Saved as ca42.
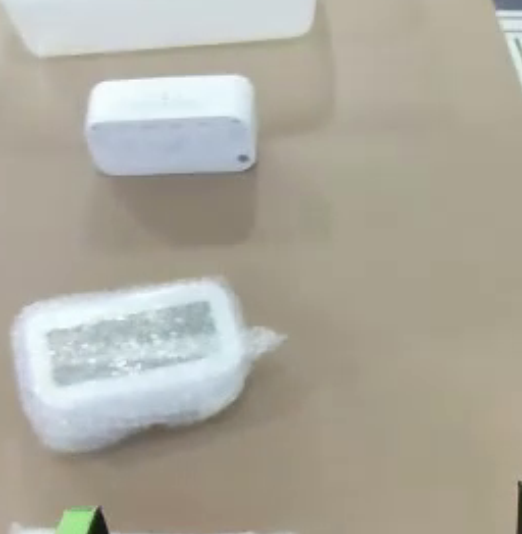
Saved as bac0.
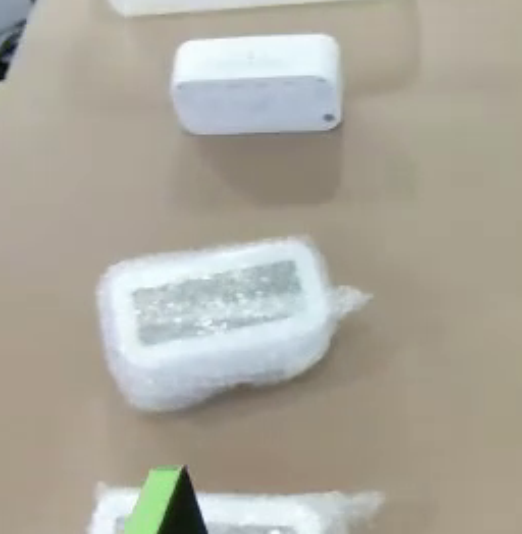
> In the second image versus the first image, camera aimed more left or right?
left
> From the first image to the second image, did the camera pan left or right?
left
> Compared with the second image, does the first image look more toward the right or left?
right
